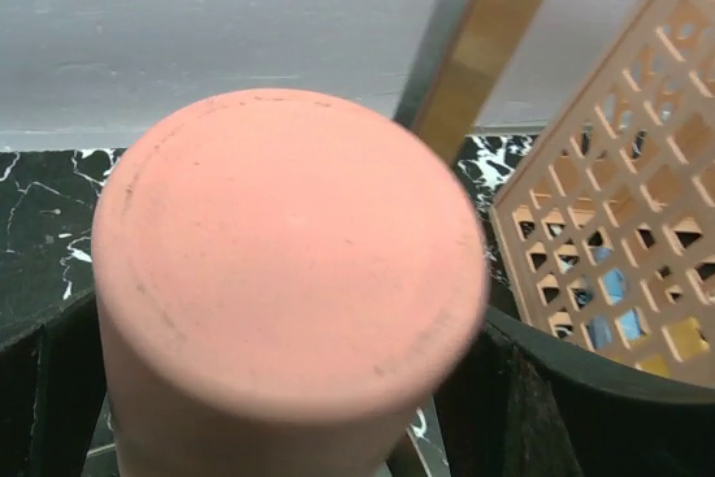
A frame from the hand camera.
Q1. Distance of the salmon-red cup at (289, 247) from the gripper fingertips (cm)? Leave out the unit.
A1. 7.1

